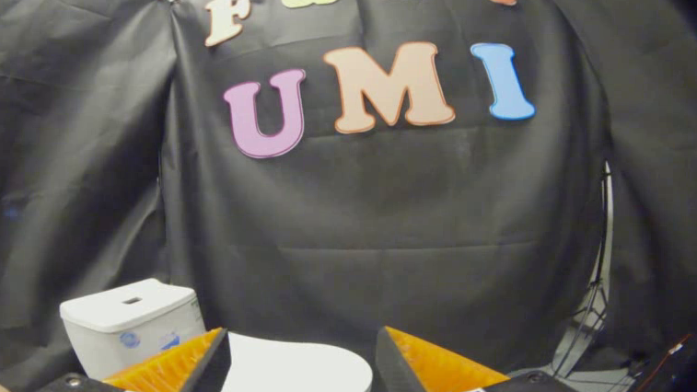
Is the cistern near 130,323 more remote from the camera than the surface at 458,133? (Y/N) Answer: N
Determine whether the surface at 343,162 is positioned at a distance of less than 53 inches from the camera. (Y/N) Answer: Y
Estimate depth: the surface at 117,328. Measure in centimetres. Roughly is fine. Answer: 35 centimetres
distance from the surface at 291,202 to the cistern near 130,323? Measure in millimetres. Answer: 539 millimetres
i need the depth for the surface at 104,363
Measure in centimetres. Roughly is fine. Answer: 32 centimetres
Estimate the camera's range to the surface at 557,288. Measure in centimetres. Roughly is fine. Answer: 67 centimetres
